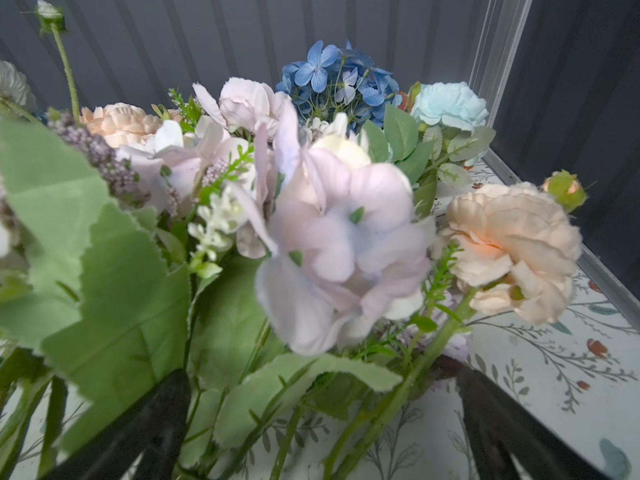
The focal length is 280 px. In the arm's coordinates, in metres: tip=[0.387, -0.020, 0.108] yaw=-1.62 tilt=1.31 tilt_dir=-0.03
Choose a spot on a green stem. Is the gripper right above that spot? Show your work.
Green stem: at (285, 448)
Going straight down, the gripper lands at: (333, 452)
Gap right in the picture ~ -0.027 m
Gap up in the picture ~ 0.003 m
Picture right, in the arm's axes = (cos(yaw), sin(yaw)) = (cos(-1.62), sin(-1.62)) = (-0.049, -0.999)
Picture up, in the arm's axes = (-sin(yaw), cos(yaw)) = (0.999, -0.049)
Move = gap right * picture right + gap up * picture up = -0.027 * (-0.049, -0.999) + 0.003 * (0.999, -0.049) = (0.004, 0.027) m
Target = tip + move = (0.387, -0.020) + (0.004, 0.027) = (0.391, 0.007) m
Length of the move = sqrt(0.004**2 + 0.027**2) = 0.027 m
Lined up (within 0.02 m)? 0.027 >= 0.02, so no
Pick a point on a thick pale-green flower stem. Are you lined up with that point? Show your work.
Thick pale-green flower stem: at (53, 26)
Going straight down, the gripper lands at: (333, 452)
Gap right in the picture ~ -0.221 m
Gap up in the picture ~ 0.239 m
Picture right, in the arm's axes = (cos(yaw), sin(yaw)) = (cos(-1.62), sin(-1.62)) = (-0.049, -0.999)
Picture up, in the arm's axes = (-sin(yaw), cos(yaw)) = (0.999, -0.049)
Move = gap right * picture right + gap up * picture up = -0.221 * (-0.049, -0.999) + 0.239 * (0.999, -0.049) = (0.250, 0.209) m
Target = tip + move = (0.387, -0.020) + (0.250, 0.209) = (0.637, 0.189) m
Length of the move = sqrt(0.250**2 + 0.209**2) = 0.326 m
Lined up (within 0.02 m)? 0.326 >= 0.02, so no
